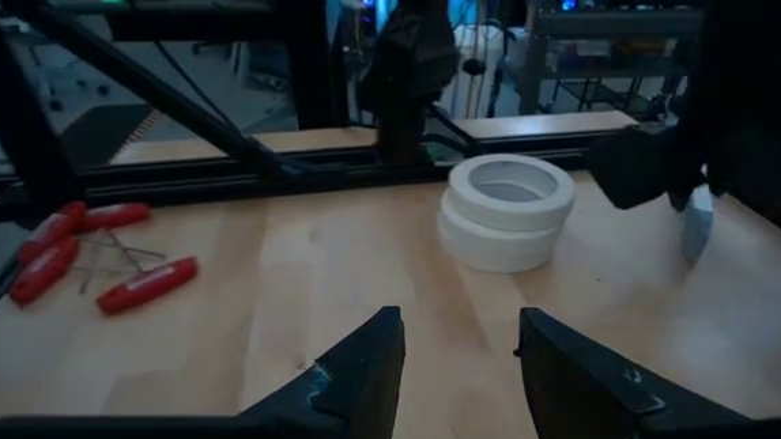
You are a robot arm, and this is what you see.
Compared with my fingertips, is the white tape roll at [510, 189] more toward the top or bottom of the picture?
Top

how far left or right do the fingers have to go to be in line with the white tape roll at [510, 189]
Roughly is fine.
Right 8 cm

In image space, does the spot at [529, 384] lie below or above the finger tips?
Below

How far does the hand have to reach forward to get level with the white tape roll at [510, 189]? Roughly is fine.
33 cm

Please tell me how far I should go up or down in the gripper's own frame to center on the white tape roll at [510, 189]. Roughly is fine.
Down 4 cm

